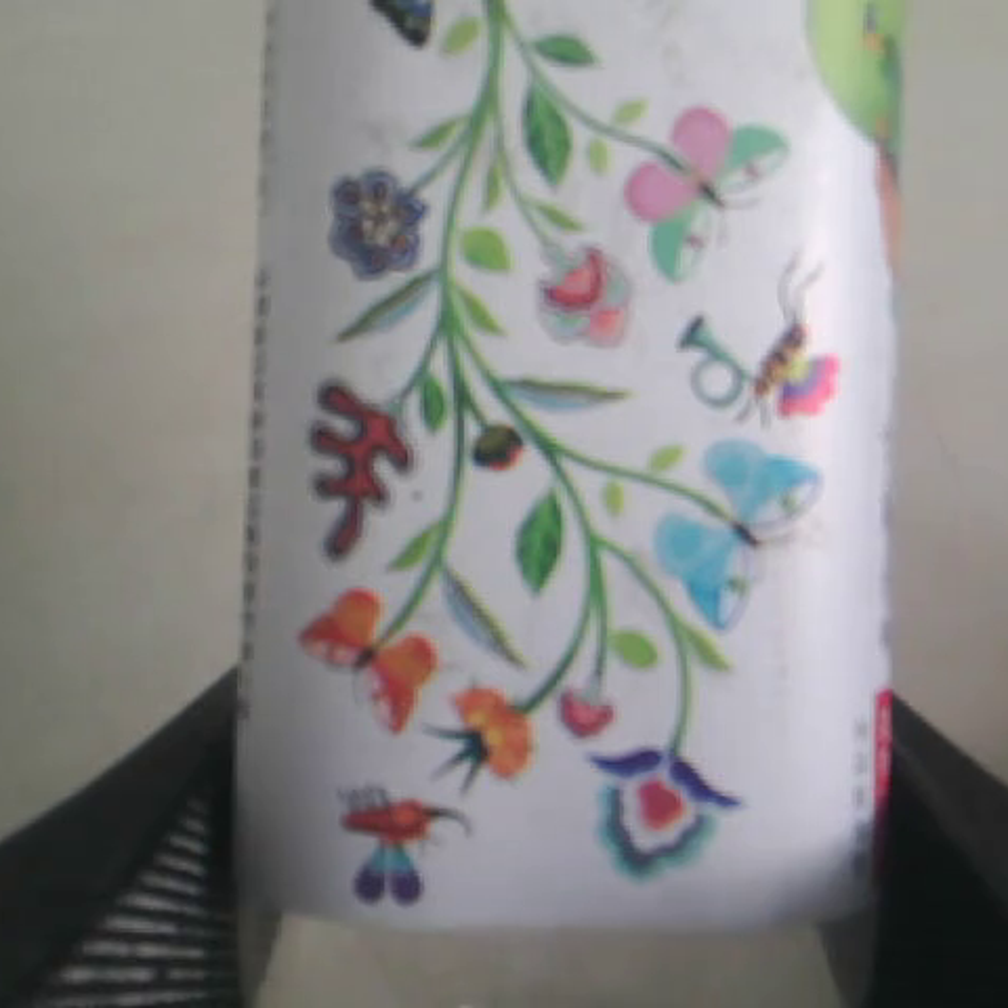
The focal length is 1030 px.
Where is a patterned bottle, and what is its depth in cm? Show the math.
Location: (568, 652)
Endpoints: (255, 455), (887, 468)
Apparent span = sqrt((887 - 255)**2 + (468 - 455)**2) = 632 px
Physical span ~ 5.6 cm
Depth = focal length * physical span / apparent span = 1030 * 5.6 / 632 = 9.1 cm
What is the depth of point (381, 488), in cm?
8.7
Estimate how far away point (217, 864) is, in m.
0.090
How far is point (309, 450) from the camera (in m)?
0.089
